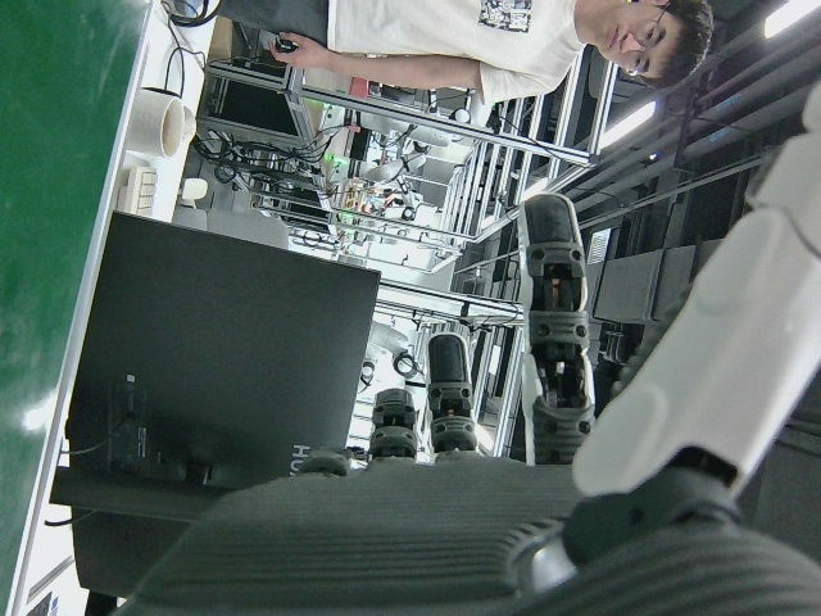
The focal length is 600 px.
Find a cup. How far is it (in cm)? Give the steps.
Position in the image: (155, 134)
Edge pixels: (151, 154), (165, 91)
Size in the image = sqrt((165 - 151)**2 + (154 - 91)**2) = 65 px
Physical size ~ 9.0 cm
Distance from the camera = focal length * physical size / size in the image = 600 * 9.0 / 65 = 83.1 cm
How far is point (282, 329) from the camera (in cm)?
62.5
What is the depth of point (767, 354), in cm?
7.1
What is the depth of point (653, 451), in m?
0.073
